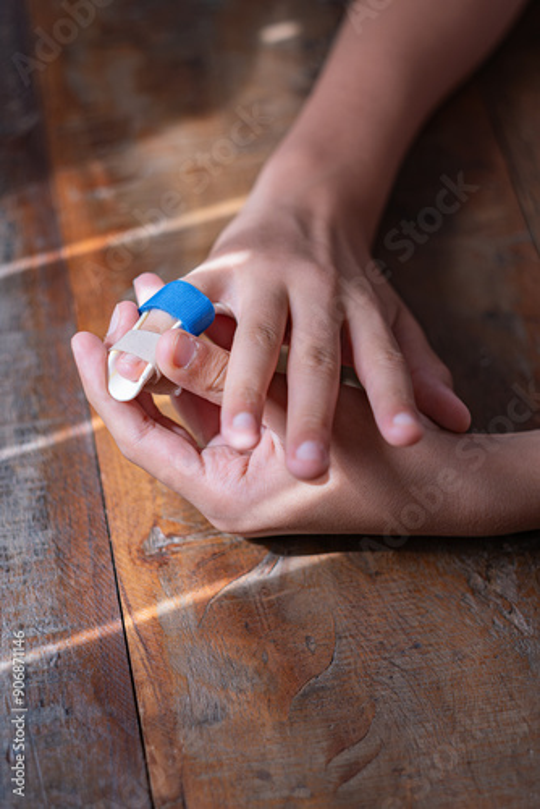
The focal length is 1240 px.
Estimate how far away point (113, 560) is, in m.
0.47
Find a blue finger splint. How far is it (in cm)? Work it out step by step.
Location: (146, 340)
Edge pixels: (109, 390), (196, 288)
Size in the image = √((196 − 109)² + (390 − 288)²) = 134 px
Actual size ≈ 5.0 cm
Distance from the camera = focal length × actual size / size in the image = 1240 × 5.0 / 134 = 46.3 cm
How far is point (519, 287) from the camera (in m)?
0.54
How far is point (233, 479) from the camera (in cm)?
46.0
